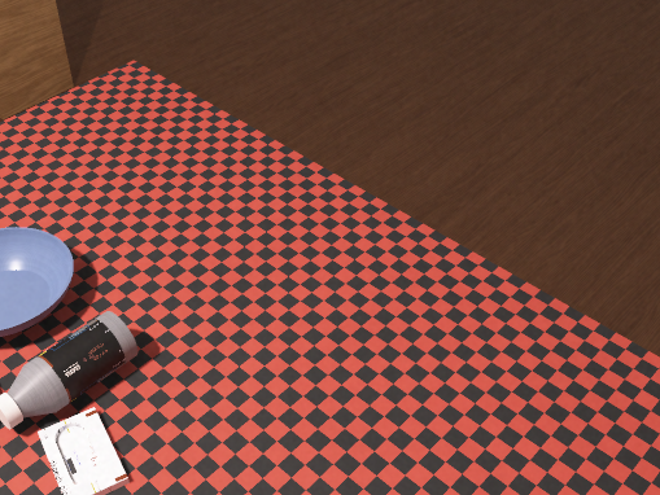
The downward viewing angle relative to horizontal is 43 degrees.
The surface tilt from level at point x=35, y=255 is 45 degrees.
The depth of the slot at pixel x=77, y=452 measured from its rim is 0.2 inches.
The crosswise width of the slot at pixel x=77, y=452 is 1.1 inches.
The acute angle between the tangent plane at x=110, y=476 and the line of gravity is 89 degrees.
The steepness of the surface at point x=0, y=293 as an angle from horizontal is 0 degrees.
